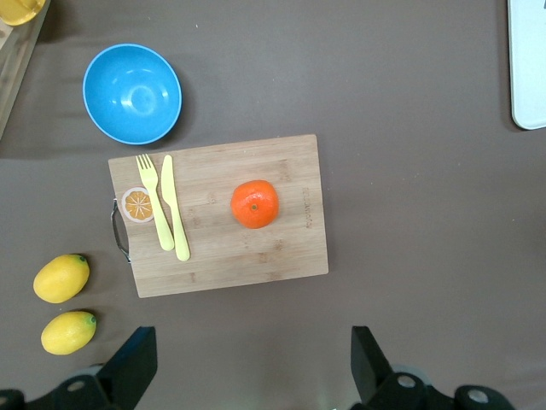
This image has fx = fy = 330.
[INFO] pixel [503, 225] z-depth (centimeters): 58.4
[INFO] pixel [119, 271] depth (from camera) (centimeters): 56.1
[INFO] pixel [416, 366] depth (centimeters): 62.9
